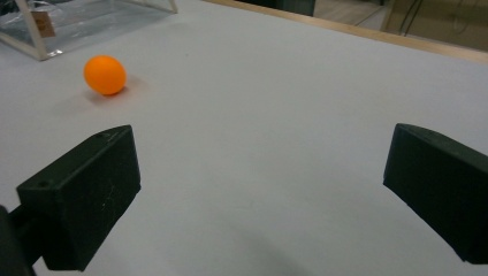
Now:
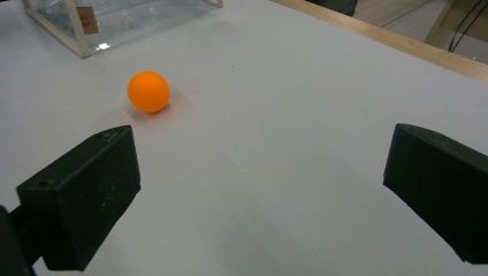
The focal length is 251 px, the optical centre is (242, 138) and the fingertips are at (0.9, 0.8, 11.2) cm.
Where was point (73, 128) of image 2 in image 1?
[31, 115]
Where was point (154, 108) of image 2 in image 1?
[111, 90]
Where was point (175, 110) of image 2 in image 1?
[133, 93]
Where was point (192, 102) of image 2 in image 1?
[151, 86]
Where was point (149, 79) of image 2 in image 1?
[104, 62]
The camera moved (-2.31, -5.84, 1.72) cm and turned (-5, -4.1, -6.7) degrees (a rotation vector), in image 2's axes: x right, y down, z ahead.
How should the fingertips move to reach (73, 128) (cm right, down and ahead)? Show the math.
In image 1: (31, 115)
Lens distortion: small
Corrected for the turn = (31, 115) rotated by (5, 4.1, 6.7) degrees = (62, 72)
Parallax in y = 72 - 128 = -56 px
Pixels from centre = 72 - 138 = -66 px
Depth = (focal length * move down - pixels from centre * move ahead) / parallax = (251 * (-5.84) - (-66) * 1.72) / (-56) = (-1465.84 - (-113.52)) / (-56) = -1352.32 / (-56) = 24.1 cm
Right of the camera: about -16.5 cm
Down from the camera: about -1.0 cm
Offset = (right, down, depth) - fingertips = (-16.5, -1.0, 24.1) - (0.9, 0.8, 11.2) = (-17.4, -1.8, 12.9) cm
Between the fingers? no
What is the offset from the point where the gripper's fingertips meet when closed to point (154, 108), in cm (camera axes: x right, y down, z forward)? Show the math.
In image 1: (111, 90)
Lens distortion: small
Corrected for the turn = (111, 90) rotated by (5, 4.1, 6.7) degrees = (138, 55)
Parallax in y = 55 - 108 = -53 px
Pixels from centre = 55 - 138 = -83 px
Depth = (focal length * move down - pixels from centre * move ahead) / parallax = (251 * (-5.84) - (-83) * 1.72) / (-53) = (-1465.84 - (-142.76)) / (-53) = -1323.08 / (-53) = 25.0 cm
Right of the camera = (x - centre x) * depth / focal length = (154 - 242) * 25.0 / 251 = -8.8 cm
Down from the camera = (y - centre y) * depth / focal length = (108 - 138) * 25.0 / 251 = -3.0 cm
Offset = (right, down, depth) - fingertips = (-8.8, -3.0, 25.0) - (0.9, 0.8, 11.2) = (-9.7, -3.8, 13.8) cm
Between the fingers? no
